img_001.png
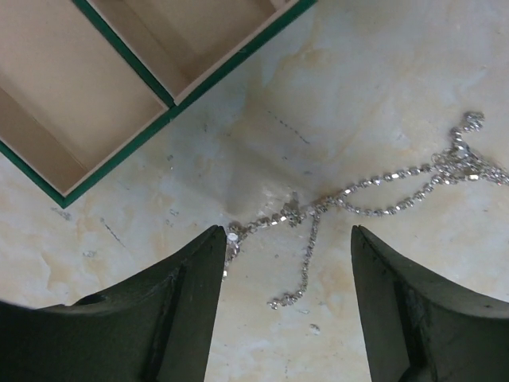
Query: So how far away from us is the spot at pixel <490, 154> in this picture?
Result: 130 millimetres
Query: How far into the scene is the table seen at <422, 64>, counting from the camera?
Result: 119 millimetres
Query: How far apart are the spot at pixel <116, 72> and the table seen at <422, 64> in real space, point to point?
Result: 115 millimetres
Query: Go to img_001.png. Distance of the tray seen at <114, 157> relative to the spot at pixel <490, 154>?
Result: 147 millimetres
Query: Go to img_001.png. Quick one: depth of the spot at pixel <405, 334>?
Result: 77 millimetres
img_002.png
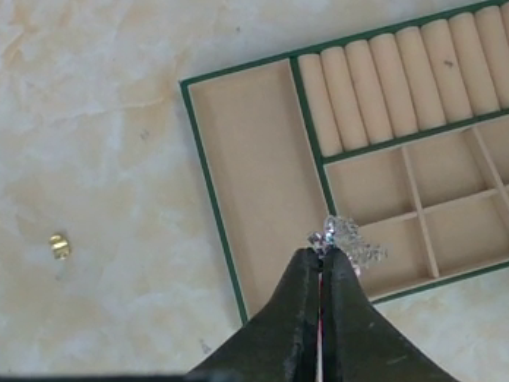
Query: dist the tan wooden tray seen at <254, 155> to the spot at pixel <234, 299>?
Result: 88 millimetres
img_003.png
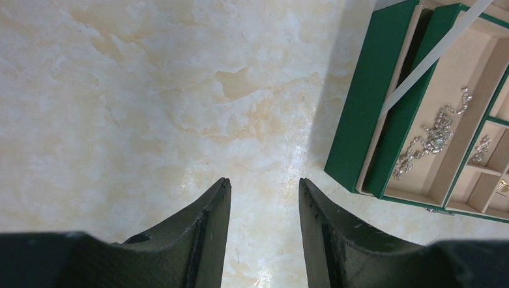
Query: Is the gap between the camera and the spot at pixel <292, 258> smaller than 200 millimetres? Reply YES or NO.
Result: NO
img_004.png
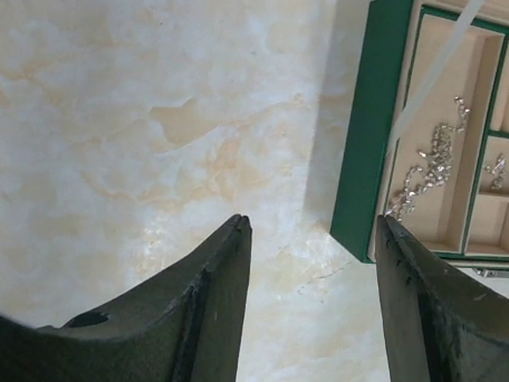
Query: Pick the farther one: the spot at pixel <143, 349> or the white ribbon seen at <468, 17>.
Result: the white ribbon seen at <468, 17>
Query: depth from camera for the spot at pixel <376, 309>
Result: 383 millimetres
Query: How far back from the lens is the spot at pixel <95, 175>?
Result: 317 millimetres
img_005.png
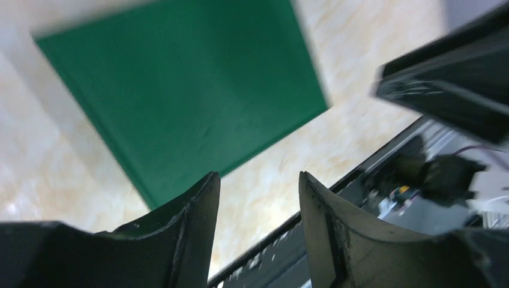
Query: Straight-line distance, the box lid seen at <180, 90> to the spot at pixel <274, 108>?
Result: 101 millimetres
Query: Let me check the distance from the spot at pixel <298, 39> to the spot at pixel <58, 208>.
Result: 320 millimetres
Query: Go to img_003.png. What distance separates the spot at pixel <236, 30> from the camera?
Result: 255 millimetres
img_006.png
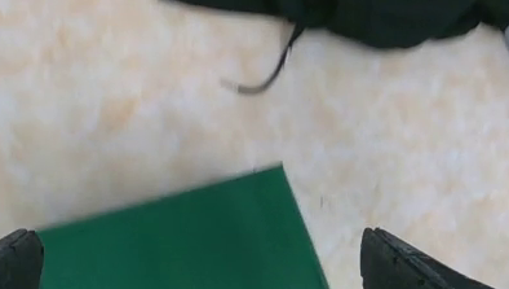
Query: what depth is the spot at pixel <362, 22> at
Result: 642 millimetres
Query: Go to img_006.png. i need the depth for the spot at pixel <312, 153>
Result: 617 millimetres
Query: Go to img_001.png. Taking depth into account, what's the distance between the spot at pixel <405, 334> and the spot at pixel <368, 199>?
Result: 79 millimetres
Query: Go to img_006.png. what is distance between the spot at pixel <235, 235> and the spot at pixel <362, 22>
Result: 310 millimetres
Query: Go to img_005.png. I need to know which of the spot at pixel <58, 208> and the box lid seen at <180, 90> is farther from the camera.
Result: the spot at pixel <58, 208>
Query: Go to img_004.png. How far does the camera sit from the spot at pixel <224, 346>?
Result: 106 millimetres
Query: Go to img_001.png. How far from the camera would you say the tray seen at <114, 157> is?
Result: 132 millimetres
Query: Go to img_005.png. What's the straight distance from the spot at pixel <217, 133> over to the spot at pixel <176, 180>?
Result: 58 millimetres
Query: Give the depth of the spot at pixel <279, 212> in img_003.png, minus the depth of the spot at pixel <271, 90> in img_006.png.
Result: -314 millimetres
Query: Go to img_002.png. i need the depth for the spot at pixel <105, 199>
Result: 399 millimetres
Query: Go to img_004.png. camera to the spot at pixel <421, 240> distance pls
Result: 327 millimetres
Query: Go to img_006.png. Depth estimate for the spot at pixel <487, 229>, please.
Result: 671 millimetres
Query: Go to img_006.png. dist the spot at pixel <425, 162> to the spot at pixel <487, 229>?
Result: 106 millimetres
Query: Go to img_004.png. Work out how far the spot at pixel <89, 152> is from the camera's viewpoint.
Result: 313 millimetres
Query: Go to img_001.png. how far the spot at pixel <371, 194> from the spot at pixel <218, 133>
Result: 71 millimetres
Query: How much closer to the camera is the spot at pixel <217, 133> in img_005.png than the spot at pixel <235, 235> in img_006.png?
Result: 201 millimetres
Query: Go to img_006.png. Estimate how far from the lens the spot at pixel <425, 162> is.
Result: 671 millimetres
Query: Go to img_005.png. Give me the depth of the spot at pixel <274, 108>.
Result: 281 millimetres
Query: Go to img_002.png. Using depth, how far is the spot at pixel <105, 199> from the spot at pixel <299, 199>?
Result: 119 millimetres
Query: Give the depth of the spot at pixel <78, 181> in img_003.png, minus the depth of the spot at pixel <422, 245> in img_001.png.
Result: 107 millimetres
